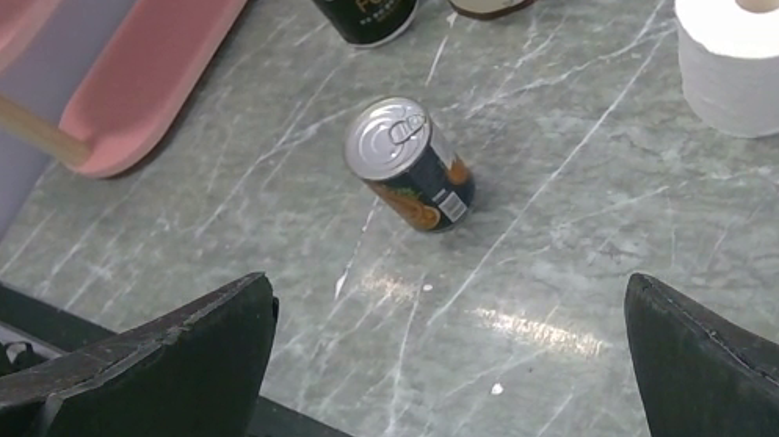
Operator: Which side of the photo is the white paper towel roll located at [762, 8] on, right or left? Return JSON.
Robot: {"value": "right"}
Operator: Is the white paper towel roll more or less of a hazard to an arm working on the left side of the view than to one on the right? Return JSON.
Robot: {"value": "less"}
